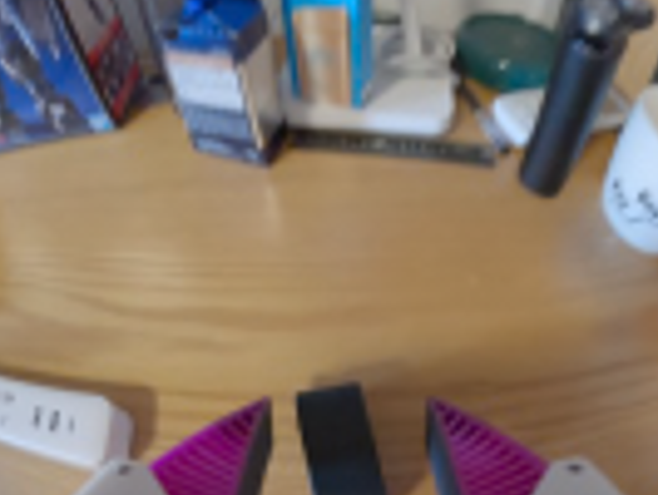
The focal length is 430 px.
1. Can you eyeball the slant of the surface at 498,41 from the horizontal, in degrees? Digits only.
4
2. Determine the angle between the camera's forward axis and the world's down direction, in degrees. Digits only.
33
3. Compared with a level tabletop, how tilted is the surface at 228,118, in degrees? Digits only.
89
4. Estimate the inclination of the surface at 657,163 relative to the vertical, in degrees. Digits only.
1
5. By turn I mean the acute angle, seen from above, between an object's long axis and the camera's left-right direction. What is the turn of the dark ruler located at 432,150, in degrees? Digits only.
8
